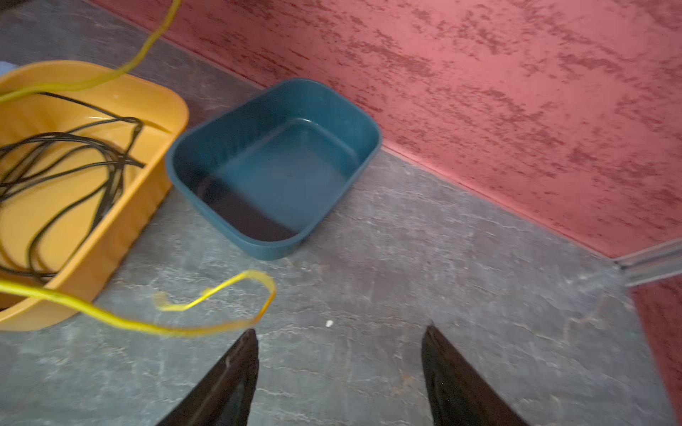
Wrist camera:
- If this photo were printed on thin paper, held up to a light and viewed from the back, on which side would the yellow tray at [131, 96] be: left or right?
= right
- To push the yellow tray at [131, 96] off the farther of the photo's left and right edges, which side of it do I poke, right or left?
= left
